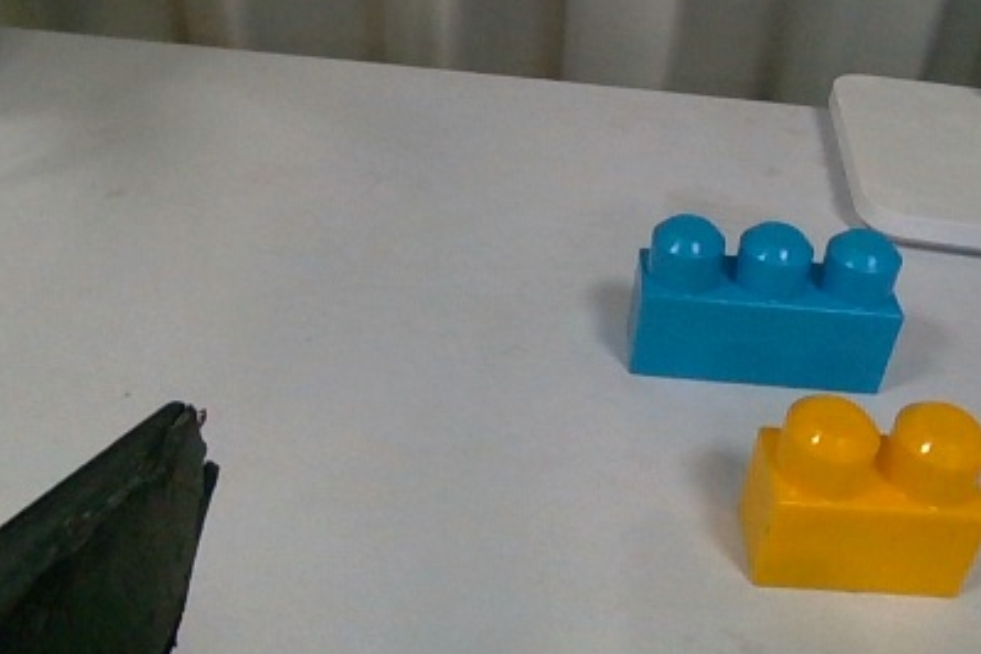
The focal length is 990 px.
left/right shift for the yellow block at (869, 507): 94 millimetres to the right
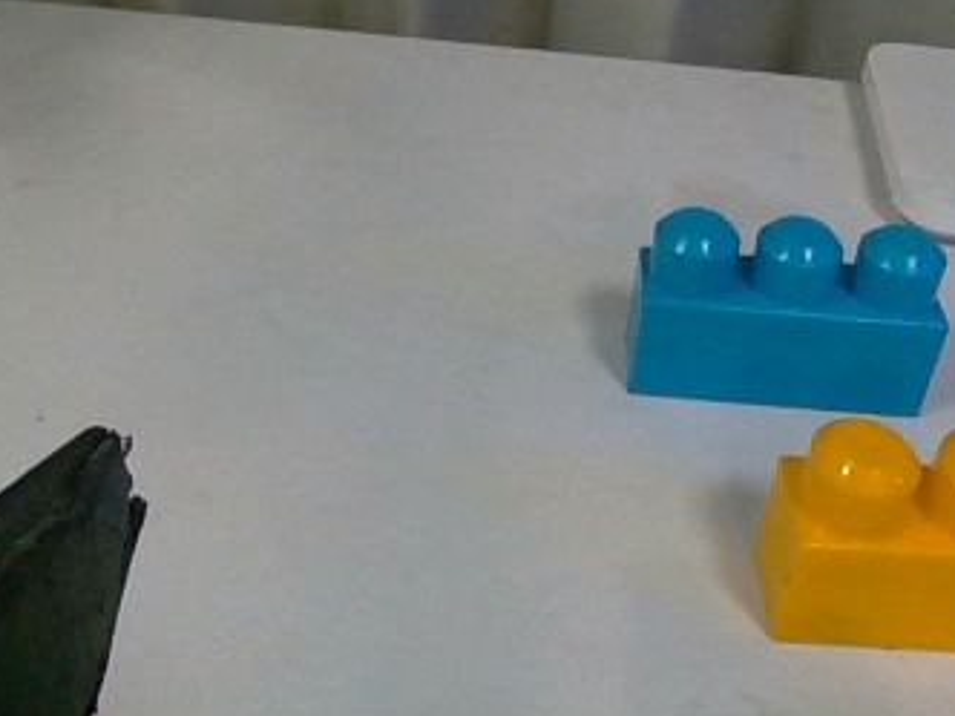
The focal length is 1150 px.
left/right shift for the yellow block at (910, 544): 95 millimetres to the right
